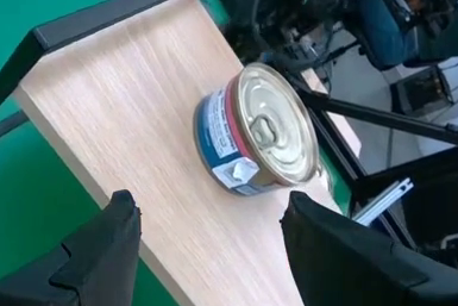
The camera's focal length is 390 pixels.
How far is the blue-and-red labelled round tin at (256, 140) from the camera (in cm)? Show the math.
True span ≈ 7.4 cm
Edge pixels: (233, 78), (274, 188)
Span in pixels = sqrt((274 - 233)^2 + (188 - 78)^2) = 117 px
Distance = focal length * true span / span in pixels = 390 * 7.4 / 117 = 24.7 cm
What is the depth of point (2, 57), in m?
0.364
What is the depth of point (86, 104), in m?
0.212
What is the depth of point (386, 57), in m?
2.003
